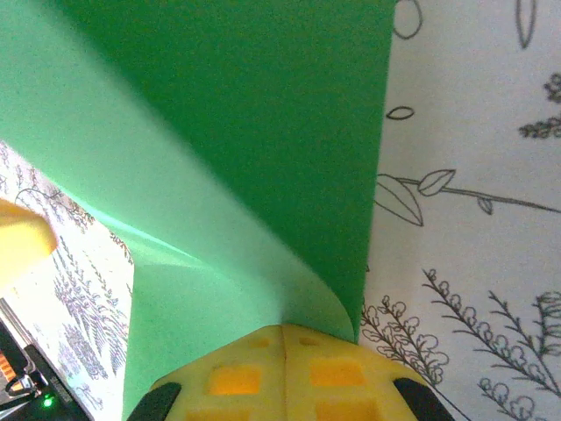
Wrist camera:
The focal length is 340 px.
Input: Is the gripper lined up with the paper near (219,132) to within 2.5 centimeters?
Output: No.
